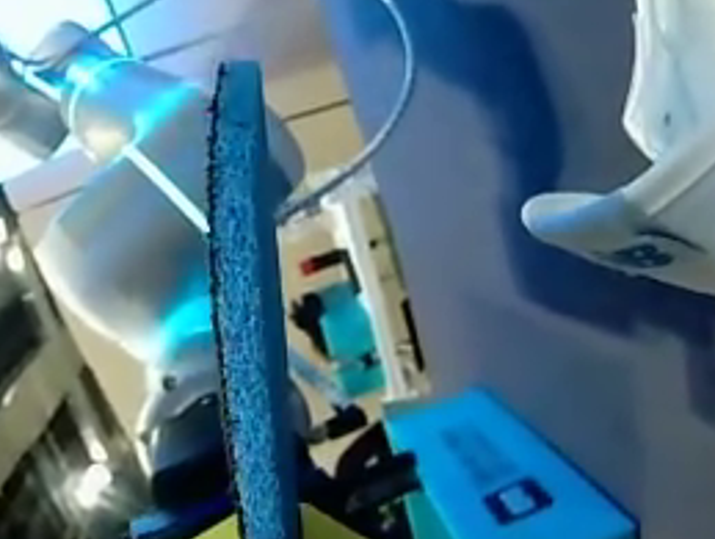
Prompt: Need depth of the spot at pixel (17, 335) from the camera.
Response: The camera is 204.7 inches from the spot at pixel (17, 335).

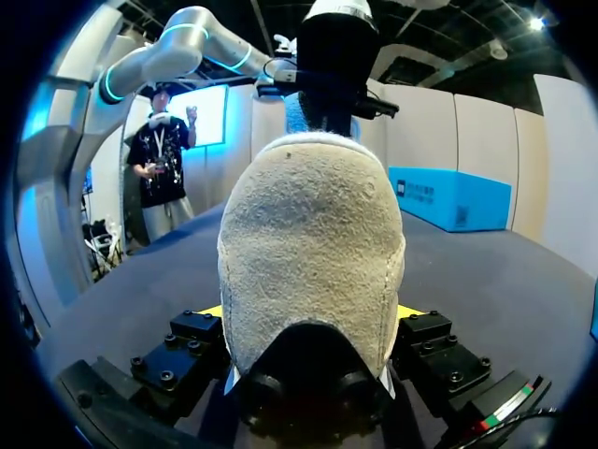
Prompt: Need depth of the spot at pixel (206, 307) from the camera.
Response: The camera is 6.2 inches from the spot at pixel (206, 307).

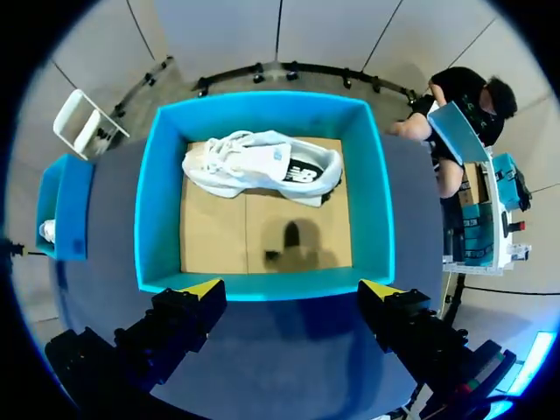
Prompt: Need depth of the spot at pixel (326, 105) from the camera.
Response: The camera is 10.7 inches from the spot at pixel (326, 105).

